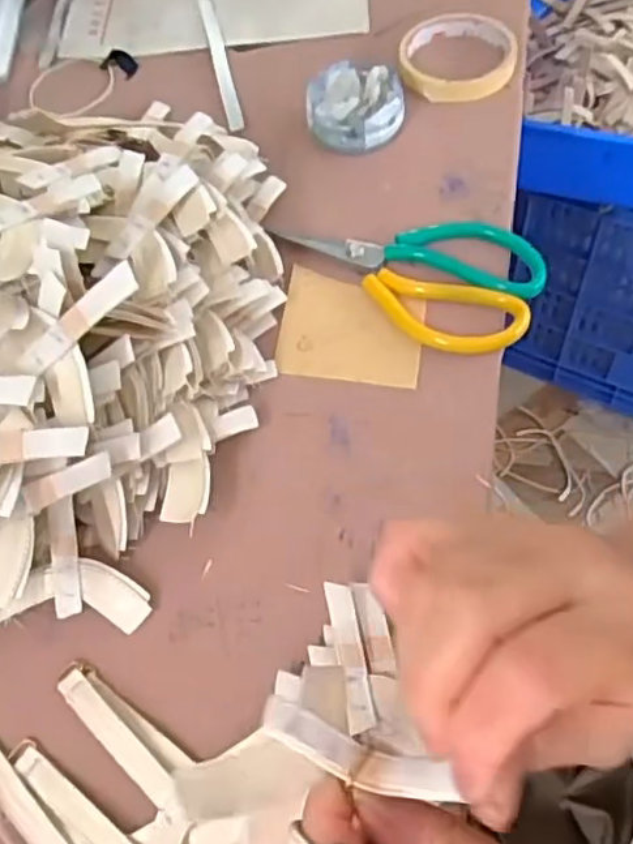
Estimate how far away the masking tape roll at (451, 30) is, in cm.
61.5
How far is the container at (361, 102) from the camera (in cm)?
57.8
